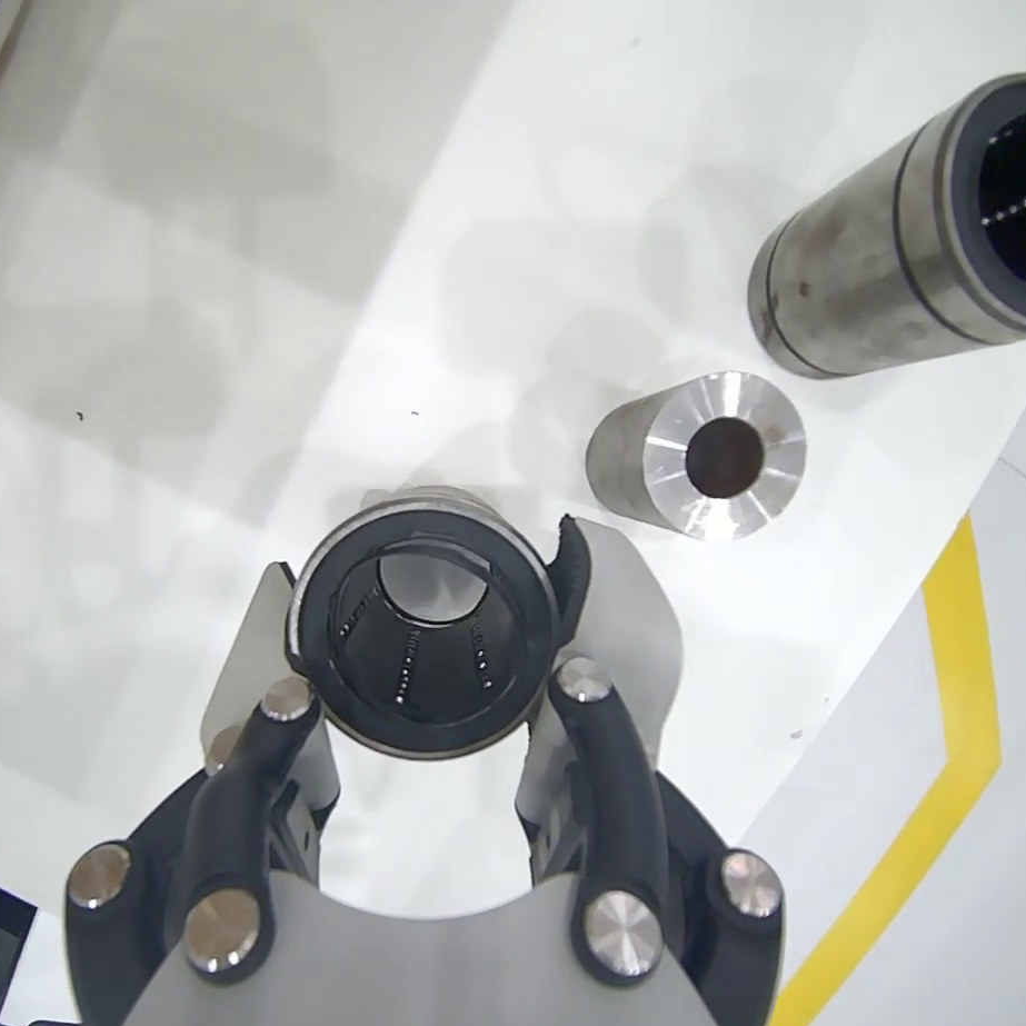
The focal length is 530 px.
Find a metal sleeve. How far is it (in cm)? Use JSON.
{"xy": [700, 455], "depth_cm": 12.1}
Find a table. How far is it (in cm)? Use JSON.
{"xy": [198, 332], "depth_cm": 16.0}
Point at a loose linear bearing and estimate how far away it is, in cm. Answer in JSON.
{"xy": [878, 277], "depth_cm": 10.6}
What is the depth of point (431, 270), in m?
0.16
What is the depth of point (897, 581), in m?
0.17
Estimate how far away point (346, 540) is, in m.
0.10
